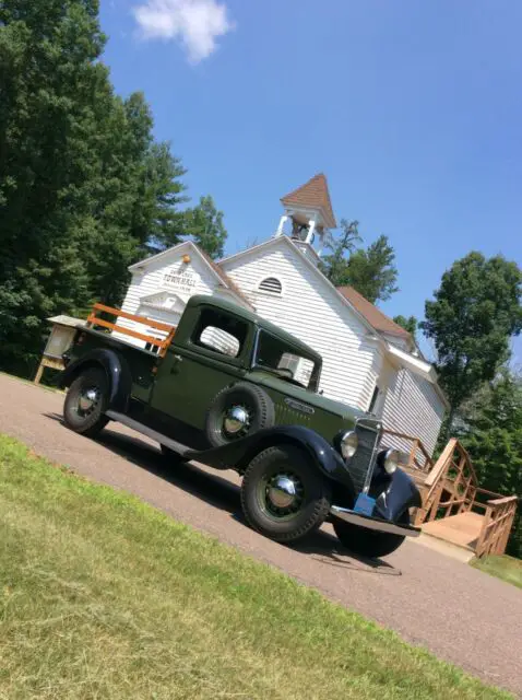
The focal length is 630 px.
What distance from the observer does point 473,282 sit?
39.6m

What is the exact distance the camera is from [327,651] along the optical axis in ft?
10.6

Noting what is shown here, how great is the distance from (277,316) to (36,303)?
10.4 m

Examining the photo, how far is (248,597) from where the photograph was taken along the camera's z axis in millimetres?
3676

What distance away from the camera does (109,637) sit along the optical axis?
2.47 metres

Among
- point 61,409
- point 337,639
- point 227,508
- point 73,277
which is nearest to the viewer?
point 337,639

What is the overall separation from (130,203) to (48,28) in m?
14.1

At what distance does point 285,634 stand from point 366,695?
1.79ft

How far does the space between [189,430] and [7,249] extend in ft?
67.4

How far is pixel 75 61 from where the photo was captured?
23.9m

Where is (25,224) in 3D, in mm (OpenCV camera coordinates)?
(-9016, -4791, 24250)

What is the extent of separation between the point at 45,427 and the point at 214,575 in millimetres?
4537

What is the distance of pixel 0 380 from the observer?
13602mm

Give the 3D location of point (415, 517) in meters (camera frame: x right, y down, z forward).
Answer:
(2.86, 3.10, 11.70)

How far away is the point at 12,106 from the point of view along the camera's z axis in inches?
922

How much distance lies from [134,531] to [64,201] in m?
23.4

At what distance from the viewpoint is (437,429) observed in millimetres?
31781

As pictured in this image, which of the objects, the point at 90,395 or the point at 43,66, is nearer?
the point at 90,395

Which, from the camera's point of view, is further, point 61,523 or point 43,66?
point 43,66

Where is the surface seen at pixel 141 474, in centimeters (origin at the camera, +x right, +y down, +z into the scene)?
(-131, 136, 693)

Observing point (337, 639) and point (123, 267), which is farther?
point (123, 267)

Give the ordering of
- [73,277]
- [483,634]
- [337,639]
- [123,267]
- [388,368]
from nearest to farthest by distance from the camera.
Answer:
1. [337,639]
2. [483,634]
3. [388,368]
4. [73,277]
5. [123,267]

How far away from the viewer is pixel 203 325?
293 inches
